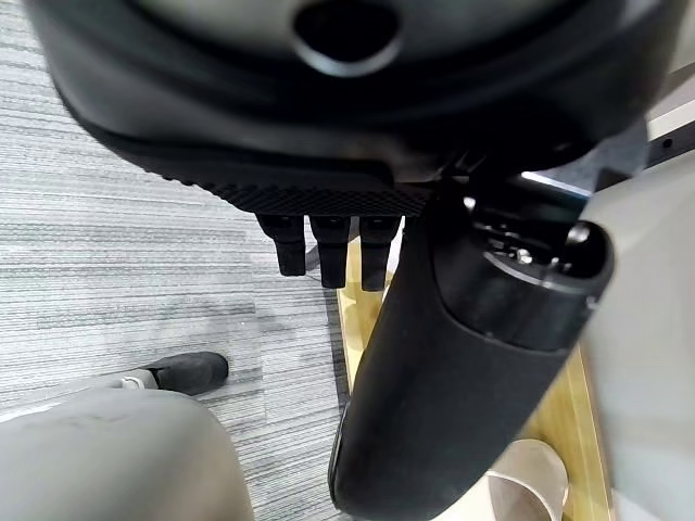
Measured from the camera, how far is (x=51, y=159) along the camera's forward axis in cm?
49.9

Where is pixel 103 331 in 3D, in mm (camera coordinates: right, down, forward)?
(-389, 86, 496)

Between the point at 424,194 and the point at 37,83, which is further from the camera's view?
the point at 37,83

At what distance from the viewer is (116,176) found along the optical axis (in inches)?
20.77

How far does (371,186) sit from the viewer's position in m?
0.06

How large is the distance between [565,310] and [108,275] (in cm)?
61.9

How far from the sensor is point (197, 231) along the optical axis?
55.6cm

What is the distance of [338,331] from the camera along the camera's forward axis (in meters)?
0.65

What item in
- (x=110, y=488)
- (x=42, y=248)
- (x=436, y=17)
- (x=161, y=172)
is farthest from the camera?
(x=42, y=248)

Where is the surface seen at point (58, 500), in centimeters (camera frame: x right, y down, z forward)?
(-11.9, 8.8, 12.6)

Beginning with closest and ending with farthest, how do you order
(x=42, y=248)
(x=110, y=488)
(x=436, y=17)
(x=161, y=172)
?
(x=436, y=17)
(x=161, y=172)
(x=110, y=488)
(x=42, y=248)

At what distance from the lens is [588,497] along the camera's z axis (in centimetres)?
43.9

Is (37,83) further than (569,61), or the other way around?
(37,83)

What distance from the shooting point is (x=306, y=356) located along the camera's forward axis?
610mm

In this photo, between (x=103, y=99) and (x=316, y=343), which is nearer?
(x=103, y=99)

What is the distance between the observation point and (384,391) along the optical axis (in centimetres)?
6.3

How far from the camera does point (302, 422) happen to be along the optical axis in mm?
595

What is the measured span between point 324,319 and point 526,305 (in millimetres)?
602

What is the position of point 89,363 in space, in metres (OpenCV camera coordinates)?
(-0.403, 0.131, 0.486)

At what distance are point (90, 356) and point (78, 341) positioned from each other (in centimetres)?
2.8

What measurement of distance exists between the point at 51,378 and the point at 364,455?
1.991 feet

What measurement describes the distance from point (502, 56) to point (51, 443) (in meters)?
0.18

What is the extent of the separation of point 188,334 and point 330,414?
28.8 centimetres
